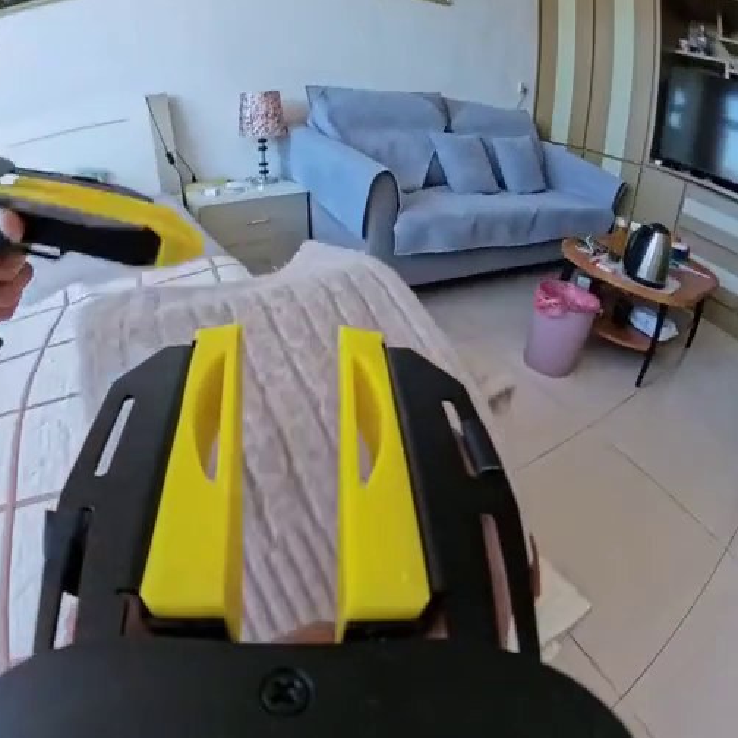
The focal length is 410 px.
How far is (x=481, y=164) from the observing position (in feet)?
7.906

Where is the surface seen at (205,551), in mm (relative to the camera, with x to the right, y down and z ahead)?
(-27, 31, 62)

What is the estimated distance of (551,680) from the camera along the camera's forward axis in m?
0.047

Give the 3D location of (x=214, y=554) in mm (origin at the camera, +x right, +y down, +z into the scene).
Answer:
(-25, 32, 62)

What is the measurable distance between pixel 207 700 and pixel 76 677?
0.019 m

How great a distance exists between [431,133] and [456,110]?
0.330m

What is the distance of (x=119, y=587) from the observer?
2.11 inches

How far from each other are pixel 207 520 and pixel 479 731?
0.056m

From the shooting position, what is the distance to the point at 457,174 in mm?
2322

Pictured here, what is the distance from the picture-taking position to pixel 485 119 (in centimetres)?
250.9

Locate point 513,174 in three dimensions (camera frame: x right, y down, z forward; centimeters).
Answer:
(99.2, -127.3, 252.3)

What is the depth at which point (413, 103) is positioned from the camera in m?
2.258

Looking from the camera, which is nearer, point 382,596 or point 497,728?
point 497,728

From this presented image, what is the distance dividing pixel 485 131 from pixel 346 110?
1036 millimetres

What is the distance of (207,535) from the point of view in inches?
2.53

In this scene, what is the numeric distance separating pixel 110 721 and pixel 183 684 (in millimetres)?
11

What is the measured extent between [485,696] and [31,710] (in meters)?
0.062

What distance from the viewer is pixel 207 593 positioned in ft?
0.185

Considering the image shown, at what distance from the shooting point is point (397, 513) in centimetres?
7.4
